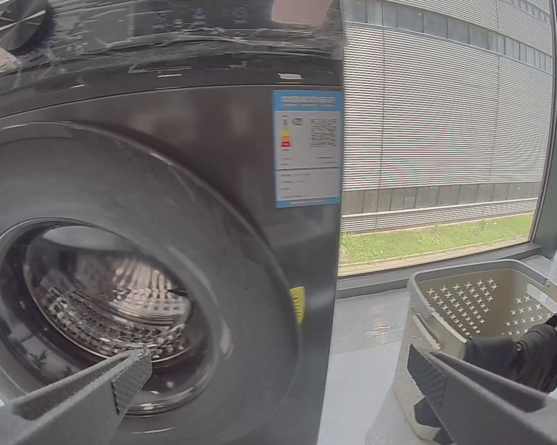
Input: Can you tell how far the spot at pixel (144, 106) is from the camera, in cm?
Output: 20.3 cm
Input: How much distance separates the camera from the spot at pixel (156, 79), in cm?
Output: 19.6 cm
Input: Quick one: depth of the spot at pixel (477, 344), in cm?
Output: 35.8 cm
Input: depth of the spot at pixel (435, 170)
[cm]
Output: 102.5 cm
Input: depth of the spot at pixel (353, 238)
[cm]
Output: 106.5 cm
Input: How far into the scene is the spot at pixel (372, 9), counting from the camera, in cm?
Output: 76.0 cm
